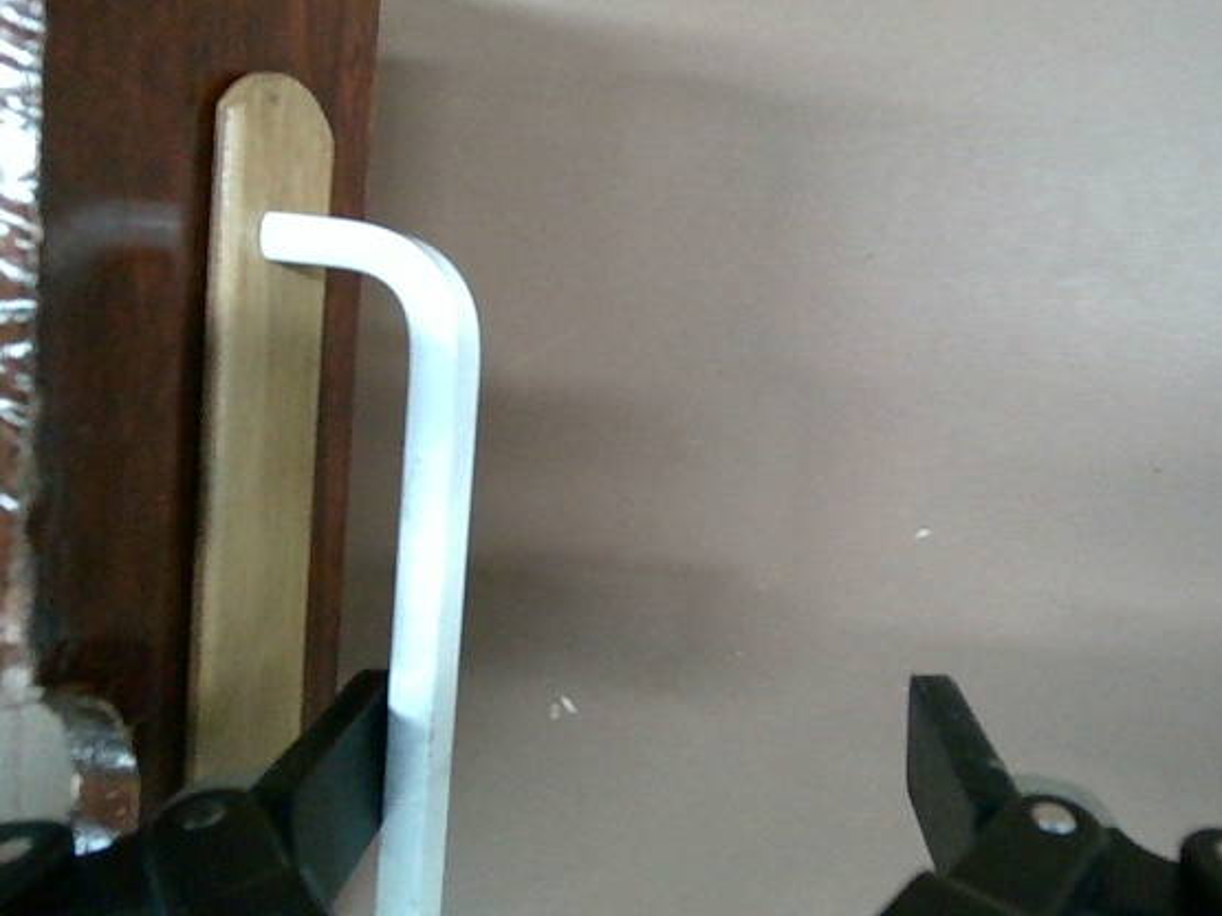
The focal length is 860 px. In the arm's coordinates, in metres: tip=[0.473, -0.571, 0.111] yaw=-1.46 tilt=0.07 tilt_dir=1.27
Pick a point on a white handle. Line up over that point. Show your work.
White handle: pixel (423, 278)
Going straight down, the gripper lands at: (704, 563)
Error right in the picture ≈ -0.029 m
Error up in the picture ≈ 0.083 m
Picture right, in the arm's axes = (cos(yaw), sin(yaw)) = (cos(-1.46), sin(-1.46)) = (0.111, -0.994)
Picture up, in the arm's axes = (-sin(yaw), cos(yaw)) = (0.994, 0.111)
Move = error right · picture right + error up · picture up = -0.029 · (0.111, -0.994) + 0.083 · (0.994, 0.111) = (0.079, 0.038) m
New position = tip + move = (0.473, -0.571) + (0.079, 0.038) = (0.552, -0.533) m
Length of the move = √(0.079² + 0.038²) = 0.088 m
Already lined up (within 0.02 m)? 0.088 ≥ 0.02, so no
